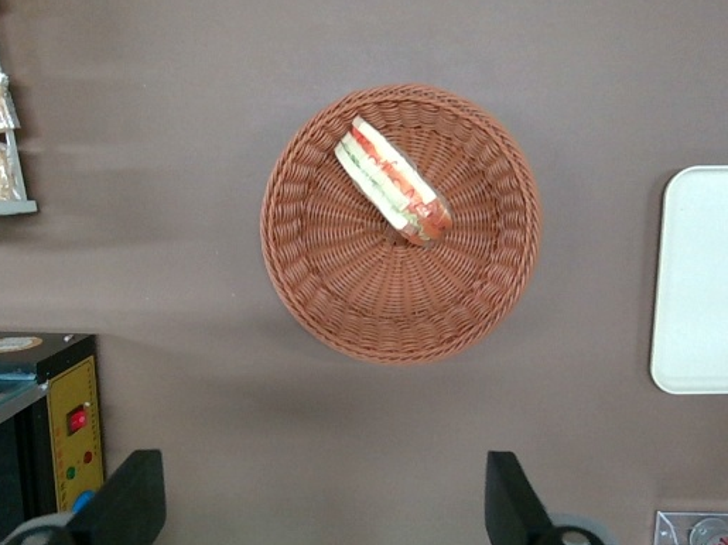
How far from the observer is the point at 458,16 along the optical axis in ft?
1.94

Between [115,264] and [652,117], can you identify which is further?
[115,264]

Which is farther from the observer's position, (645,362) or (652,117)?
(645,362)

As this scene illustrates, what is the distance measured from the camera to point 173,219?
639 mm

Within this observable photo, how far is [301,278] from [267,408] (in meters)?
0.18

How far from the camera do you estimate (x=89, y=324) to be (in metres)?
0.66

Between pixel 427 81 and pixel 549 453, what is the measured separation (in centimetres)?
46.6

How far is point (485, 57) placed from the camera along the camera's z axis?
59.7 centimetres

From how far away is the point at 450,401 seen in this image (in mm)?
660

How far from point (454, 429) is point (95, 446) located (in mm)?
434

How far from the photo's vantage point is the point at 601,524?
677mm

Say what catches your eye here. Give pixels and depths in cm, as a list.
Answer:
- sandwich (395, 182): 51.6 cm
- round reddish-brown basket (303, 270): 61.7 cm
- brown table (197, 51): 60.9 cm

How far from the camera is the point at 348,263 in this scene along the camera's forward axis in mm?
626

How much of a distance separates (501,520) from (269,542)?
2.165 feet

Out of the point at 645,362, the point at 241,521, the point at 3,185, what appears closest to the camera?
the point at 3,185

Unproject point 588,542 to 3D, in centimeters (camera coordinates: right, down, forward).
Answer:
(4.2, 5.1, 10.0)

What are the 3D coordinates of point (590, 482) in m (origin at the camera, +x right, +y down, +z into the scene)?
(0.281, 0.261, 0.669)

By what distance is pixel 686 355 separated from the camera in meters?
0.64
